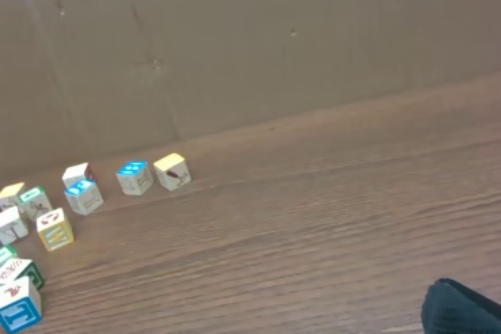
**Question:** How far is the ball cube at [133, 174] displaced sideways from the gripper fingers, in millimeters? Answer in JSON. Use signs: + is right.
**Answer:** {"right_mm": -98}

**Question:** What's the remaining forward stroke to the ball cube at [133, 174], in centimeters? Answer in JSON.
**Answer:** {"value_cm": 38.9}

